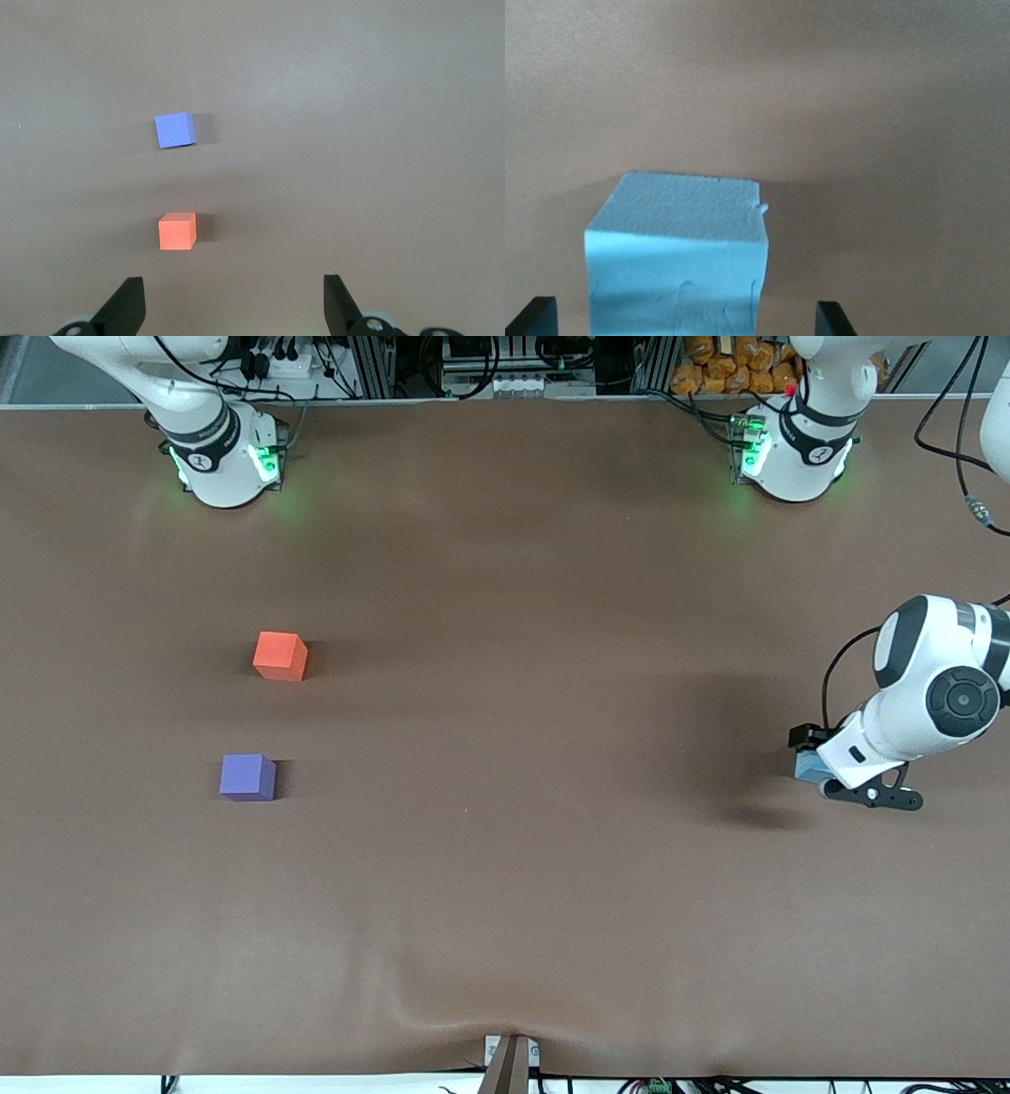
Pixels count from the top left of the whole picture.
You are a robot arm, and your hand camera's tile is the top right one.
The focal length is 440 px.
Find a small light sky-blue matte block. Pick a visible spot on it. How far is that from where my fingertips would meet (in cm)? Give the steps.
Where the fingertips would meet: pixel (687, 327), depth ≈ 16.4 cm
Small light sky-blue matte block: pixel (677, 281), depth ≈ 13.7 cm
Ahead = object depth - fingertip depth = 13.7 - 16.4 = -2.7 cm
Right of the fingertips ≈ -0.1 cm
Down from the fingertips ≈ -2.5 cm
Total distance = sqrt(ahead^2 + right^2 + down^2) = sqrt((-2.7)^2 + (-0.1)^2 + (-2.5)^2) = 3.7 cm
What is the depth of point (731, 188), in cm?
18.0
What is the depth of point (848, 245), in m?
0.20
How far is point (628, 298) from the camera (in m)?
0.14
